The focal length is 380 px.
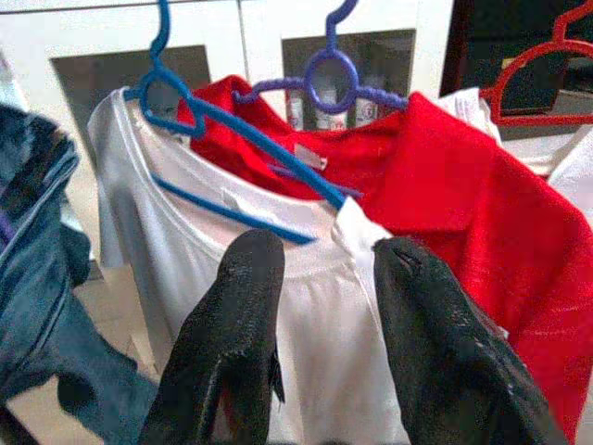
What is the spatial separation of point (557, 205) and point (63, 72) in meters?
0.718

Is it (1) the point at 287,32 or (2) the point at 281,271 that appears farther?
(1) the point at 287,32

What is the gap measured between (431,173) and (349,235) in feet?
0.208

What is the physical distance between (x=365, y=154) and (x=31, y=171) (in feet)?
0.781

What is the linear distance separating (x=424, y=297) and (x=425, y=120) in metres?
0.167

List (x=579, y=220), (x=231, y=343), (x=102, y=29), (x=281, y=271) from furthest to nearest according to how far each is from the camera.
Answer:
(x=102, y=29)
(x=579, y=220)
(x=281, y=271)
(x=231, y=343)

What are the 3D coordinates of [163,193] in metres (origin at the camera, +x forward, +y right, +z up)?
(0.277, -0.100, 0.021)

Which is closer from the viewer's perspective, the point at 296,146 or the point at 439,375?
the point at 439,375

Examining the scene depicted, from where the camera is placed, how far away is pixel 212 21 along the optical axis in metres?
0.605

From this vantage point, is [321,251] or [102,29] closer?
[321,251]

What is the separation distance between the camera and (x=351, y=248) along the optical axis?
0.193 metres

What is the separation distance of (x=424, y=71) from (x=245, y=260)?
0.747 m

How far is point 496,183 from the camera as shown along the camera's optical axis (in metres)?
0.205

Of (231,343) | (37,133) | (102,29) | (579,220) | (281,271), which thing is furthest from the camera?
(102,29)

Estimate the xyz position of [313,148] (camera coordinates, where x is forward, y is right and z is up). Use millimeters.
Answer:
(298, 11, 57)

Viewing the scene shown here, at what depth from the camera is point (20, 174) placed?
26.3 centimetres

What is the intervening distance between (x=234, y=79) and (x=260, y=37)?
15.15 inches

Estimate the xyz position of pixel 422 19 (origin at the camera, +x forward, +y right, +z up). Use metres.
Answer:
(0.667, 0.219, 0.359)

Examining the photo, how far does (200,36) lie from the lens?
2.015 ft

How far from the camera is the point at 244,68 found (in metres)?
0.656

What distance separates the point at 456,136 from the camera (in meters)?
0.207

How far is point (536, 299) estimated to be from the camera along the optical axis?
20.7 cm

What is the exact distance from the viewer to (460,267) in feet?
0.722
